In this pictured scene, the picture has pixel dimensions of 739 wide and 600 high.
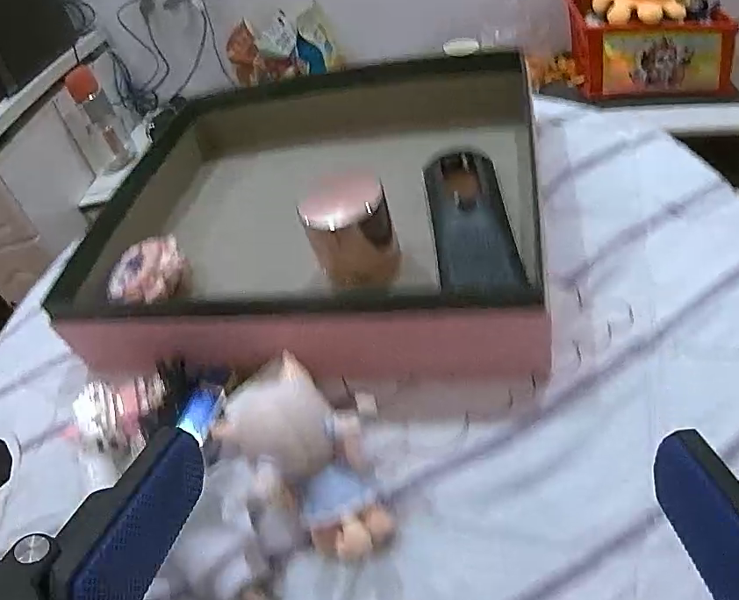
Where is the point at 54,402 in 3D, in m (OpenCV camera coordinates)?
(-0.208, 0.067, 0.308)

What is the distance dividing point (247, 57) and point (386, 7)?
0.335 m

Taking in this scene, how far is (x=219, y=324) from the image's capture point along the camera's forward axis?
25.3 centimetres

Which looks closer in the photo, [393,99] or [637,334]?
[637,334]

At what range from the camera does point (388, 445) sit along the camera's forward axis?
0.780 feet

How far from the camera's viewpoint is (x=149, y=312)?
0.261 metres

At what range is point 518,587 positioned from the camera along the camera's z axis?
7.01 inches

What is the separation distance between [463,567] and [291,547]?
0.243 ft

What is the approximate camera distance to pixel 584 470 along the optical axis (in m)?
0.202

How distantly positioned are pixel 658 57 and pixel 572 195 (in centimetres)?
80.3

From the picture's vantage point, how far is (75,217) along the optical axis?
1135 millimetres

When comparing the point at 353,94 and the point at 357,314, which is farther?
the point at 353,94

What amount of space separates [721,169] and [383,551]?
40.87 inches

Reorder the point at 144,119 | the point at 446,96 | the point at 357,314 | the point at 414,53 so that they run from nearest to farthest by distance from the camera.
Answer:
the point at 357,314 < the point at 446,96 < the point at 414,53 < the point at 144,119

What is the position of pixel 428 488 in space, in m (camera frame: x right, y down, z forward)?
(0.024, 0.080, 0.218)

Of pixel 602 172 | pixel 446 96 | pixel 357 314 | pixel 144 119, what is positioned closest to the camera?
pixel 357 314

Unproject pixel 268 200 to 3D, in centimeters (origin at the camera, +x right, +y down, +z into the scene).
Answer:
(-7.5, -7.2, 38.8)

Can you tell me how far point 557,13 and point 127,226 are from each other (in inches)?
42.13

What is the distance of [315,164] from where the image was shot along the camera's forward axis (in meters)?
0.405

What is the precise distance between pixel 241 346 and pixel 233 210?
16.0cm

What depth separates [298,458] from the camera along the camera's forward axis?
199mm

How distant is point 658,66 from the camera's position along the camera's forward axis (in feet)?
2.871

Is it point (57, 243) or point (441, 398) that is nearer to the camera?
point (441, 398)
